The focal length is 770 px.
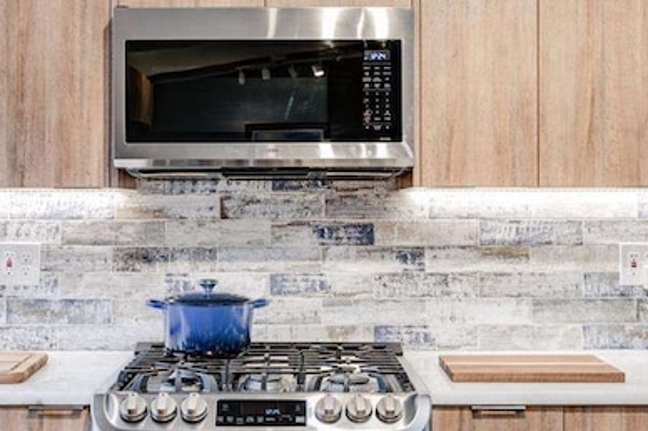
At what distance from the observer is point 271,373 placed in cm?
196

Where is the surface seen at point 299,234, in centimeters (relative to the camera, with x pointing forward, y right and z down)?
(245, -8, 6)

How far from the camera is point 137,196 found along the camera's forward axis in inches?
96.0

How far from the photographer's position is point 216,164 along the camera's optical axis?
82.2 inches

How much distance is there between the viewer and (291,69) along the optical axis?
82.0 inches

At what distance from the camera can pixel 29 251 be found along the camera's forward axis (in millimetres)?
2413

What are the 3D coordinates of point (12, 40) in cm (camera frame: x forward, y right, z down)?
(211, -86, -48)

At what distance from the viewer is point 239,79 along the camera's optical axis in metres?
2.08

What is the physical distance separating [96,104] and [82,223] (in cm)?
47

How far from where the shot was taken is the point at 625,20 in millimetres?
2165

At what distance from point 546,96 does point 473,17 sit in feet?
0.98

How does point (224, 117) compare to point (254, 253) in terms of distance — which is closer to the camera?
point (224, 117)

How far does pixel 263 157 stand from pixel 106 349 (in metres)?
0.86

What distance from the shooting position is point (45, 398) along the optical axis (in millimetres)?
1847

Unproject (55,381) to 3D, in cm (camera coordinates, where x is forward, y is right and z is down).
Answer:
(199, -70, 43)

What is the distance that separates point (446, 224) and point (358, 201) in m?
0.29

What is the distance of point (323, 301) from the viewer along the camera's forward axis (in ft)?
8.06

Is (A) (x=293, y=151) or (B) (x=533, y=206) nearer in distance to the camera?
(A) (x=293, y=151)

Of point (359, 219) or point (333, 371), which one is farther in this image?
point (359, 219)

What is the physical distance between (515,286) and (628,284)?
1.17 ft

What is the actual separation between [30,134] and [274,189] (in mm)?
751
